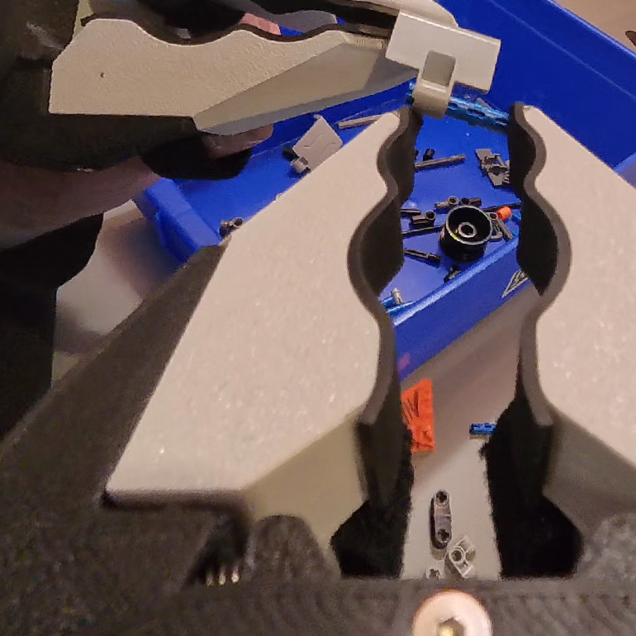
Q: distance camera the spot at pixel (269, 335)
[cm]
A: 8.4 cm.
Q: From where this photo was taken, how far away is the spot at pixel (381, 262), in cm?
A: 10.3 cm.
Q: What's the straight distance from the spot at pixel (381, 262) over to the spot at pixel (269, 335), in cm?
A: 2.6 cm.
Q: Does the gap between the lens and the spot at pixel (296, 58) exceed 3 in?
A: Yes.
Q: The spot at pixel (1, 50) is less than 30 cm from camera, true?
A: Yes.
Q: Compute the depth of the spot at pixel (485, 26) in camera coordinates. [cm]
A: 46.6 cm.
